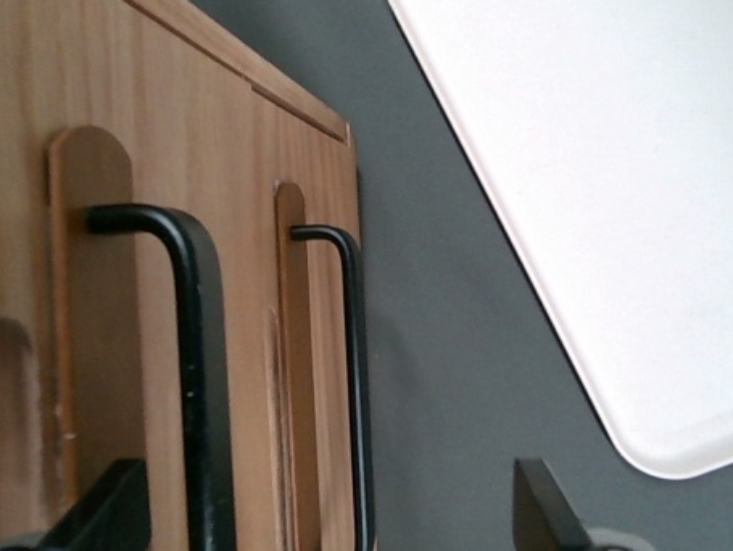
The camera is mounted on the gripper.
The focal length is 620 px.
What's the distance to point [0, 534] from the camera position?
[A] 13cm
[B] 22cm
[A]

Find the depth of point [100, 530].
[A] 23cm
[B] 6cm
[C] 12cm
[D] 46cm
[C]

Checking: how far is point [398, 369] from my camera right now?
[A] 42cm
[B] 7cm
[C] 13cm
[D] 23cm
[A]

